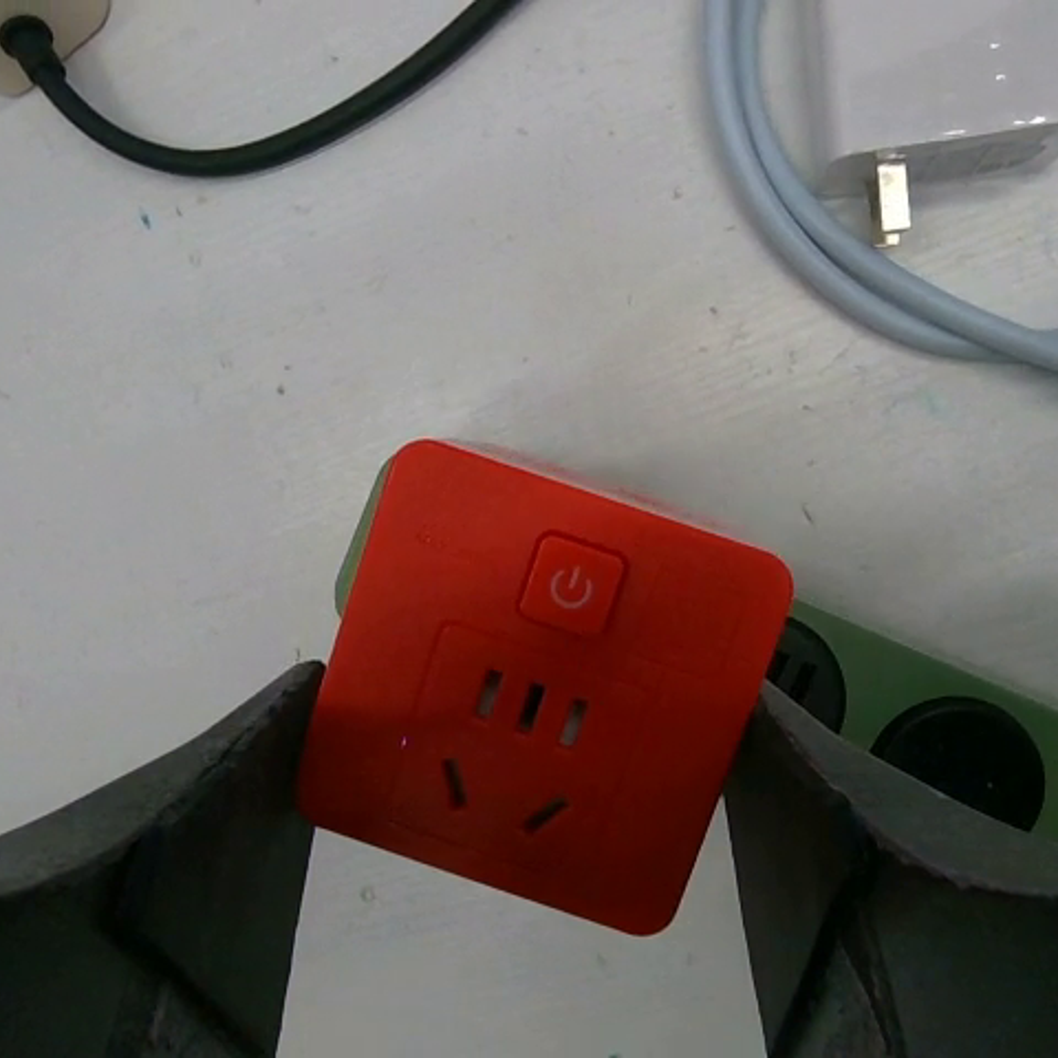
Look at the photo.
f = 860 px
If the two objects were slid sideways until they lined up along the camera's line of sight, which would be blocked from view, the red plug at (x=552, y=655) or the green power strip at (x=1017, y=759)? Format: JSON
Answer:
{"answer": "the green power strip"}
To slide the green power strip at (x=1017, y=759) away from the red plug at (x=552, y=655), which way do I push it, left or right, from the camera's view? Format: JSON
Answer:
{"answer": "right"}
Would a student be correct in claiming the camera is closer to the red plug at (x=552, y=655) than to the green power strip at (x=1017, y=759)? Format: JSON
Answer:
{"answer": "yes"}
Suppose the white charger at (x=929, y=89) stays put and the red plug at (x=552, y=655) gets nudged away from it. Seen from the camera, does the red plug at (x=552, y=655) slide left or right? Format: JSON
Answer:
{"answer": "left"}
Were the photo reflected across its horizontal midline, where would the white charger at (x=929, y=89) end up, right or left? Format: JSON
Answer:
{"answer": "right"}
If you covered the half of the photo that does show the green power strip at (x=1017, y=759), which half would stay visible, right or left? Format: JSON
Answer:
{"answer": "left"}
